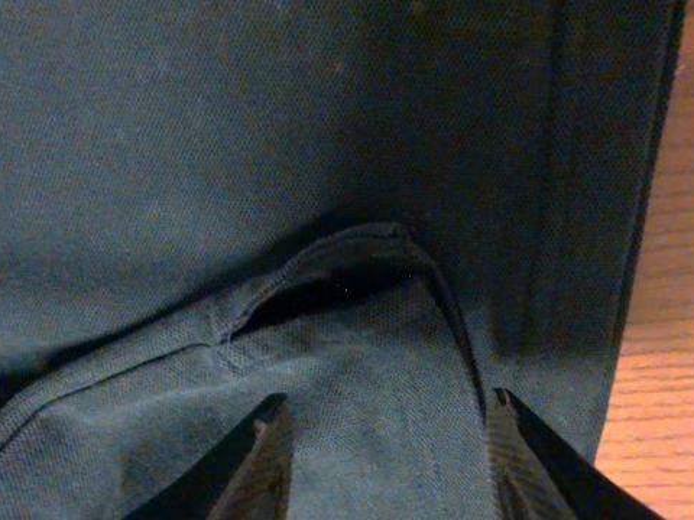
Query: Is the black fabric @ (x=166, y=137) located at the right of the gripper, in this picture? Yes or no?
Result: No
Query: how far do I still have to push forward to be even with the black fabric @ (x=166, y=137)
Result: 1.4 inches
Query: Seen from my wrist camera, is the black fabric @ (x=166, y=137) above or below my line, and how far?
Result: 2.0 inches up
